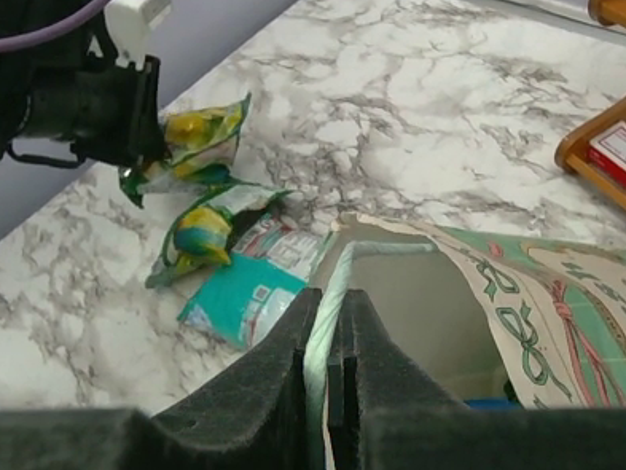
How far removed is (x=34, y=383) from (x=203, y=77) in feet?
1.448

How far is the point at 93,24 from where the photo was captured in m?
0.449

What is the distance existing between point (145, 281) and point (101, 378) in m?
0.098

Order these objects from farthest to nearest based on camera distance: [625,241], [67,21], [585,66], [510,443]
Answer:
[585,66]
[625,241]
[67,21]
[510,443]

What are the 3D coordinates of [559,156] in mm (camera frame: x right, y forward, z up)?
(215, 530, 68)

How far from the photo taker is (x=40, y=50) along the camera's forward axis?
429 mm

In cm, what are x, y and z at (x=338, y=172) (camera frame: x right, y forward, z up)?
(2.7, 65.6, 6.5)

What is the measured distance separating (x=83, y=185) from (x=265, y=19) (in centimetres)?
34.9

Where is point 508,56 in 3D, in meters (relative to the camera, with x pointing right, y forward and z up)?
(0.216, 0.674, 0.197)

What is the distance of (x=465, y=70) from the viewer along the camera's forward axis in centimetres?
68.3

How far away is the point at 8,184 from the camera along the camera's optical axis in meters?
0.805

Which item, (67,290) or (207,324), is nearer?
(207,324)

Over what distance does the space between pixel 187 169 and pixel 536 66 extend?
38.4 cm

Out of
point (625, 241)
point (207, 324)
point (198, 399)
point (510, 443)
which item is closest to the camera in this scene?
point (510, 443)

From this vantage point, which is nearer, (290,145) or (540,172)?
(540,172)

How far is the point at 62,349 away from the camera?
0.641 metres

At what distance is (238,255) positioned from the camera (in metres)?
0.570

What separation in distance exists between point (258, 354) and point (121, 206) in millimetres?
683

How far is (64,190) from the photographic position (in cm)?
80.9

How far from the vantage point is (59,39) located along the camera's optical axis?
1.413ft

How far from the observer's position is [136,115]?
0.533m

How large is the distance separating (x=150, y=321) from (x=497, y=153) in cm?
37.4

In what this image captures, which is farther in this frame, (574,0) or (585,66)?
(574,0)
